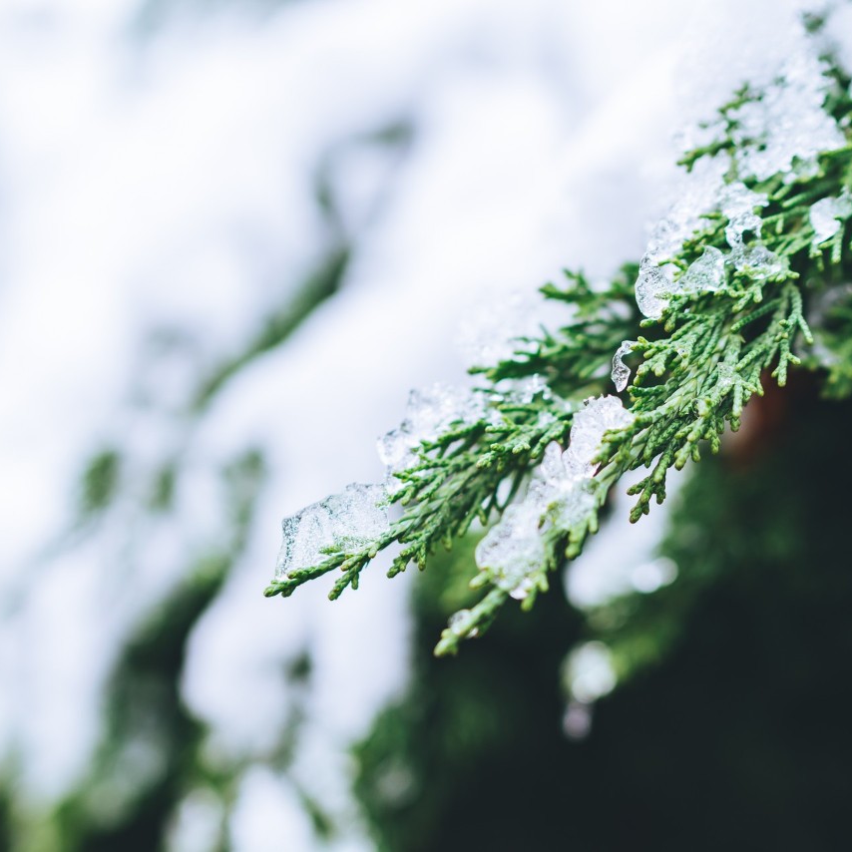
[INFO] the ice crystal at pixel (551, 498) distance from viewpoint: 13.7cm
[INFO] longest side of the ice crystal at pixel (551, 498): 3.0cm
